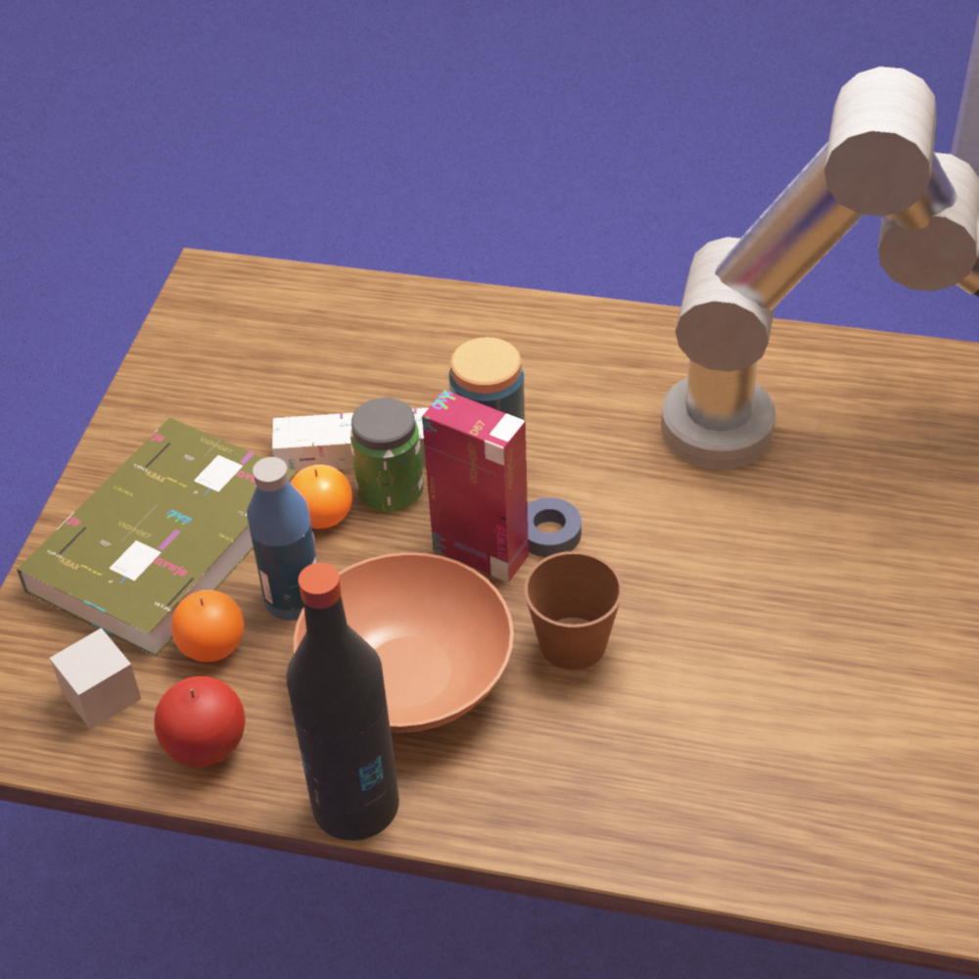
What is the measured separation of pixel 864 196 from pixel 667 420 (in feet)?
1.179

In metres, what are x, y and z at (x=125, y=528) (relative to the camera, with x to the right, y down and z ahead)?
(-0.354, 0.038, 1.661)

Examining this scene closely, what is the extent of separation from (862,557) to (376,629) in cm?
47.4

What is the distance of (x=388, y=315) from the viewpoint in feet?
6.288

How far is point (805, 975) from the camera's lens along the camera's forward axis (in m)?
2.002

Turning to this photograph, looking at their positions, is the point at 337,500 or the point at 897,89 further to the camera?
the point at 337,500

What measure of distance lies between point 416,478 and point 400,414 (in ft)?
0.235

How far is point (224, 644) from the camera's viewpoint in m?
1.558

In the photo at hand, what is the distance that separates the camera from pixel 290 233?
2.988 m

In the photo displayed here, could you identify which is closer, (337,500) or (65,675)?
(65,675)

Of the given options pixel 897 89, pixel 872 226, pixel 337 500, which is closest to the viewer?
pixel 897 89

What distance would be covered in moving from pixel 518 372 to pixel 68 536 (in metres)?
0.464

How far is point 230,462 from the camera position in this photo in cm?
171.8

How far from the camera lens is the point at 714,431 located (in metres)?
1.726

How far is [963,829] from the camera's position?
1442 millimetres

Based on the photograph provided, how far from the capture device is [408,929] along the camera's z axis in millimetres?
2060

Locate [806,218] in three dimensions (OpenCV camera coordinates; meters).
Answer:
(0.281, -0.240, 1.516)

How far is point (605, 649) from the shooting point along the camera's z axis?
157.8cm

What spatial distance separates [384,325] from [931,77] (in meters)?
1.756

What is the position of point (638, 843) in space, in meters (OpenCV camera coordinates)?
(0.126, 0.299, 1.443)

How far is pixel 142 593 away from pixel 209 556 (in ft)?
0.239

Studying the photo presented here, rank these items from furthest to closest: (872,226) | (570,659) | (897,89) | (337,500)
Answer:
(872,226), (337,500), (570,659), (897,89)
